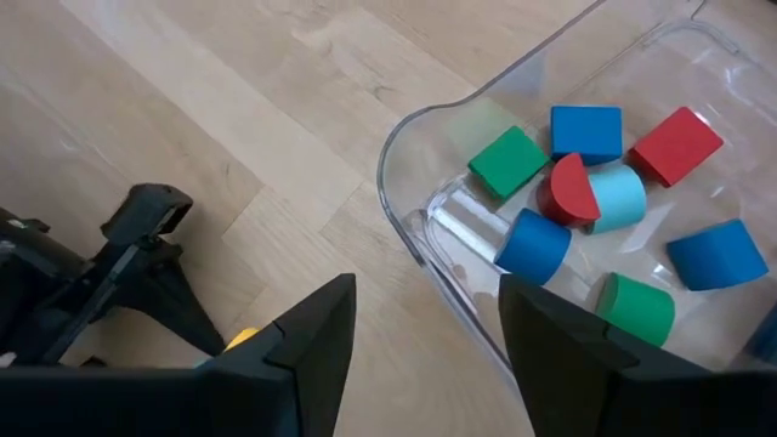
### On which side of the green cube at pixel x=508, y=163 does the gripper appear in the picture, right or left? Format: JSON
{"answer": "left"}

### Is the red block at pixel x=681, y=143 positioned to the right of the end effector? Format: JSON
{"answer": true}

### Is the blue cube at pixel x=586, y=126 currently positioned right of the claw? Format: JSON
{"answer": true}

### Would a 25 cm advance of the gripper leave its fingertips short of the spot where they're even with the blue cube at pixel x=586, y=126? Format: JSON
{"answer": false}

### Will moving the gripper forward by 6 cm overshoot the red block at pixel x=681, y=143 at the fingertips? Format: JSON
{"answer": false}

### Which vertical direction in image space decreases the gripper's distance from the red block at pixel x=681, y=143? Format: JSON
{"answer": "up"}

